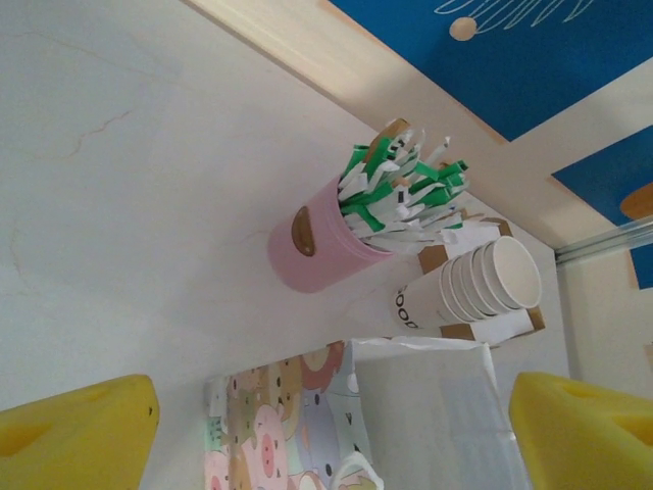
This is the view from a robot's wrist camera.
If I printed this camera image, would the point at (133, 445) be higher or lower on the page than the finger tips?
lower
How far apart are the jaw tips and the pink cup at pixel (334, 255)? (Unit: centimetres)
33.3 cm
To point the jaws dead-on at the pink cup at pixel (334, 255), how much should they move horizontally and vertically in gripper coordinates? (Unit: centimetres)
0.4 cm right and 12.3 cm down
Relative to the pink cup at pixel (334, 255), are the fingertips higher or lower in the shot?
lower
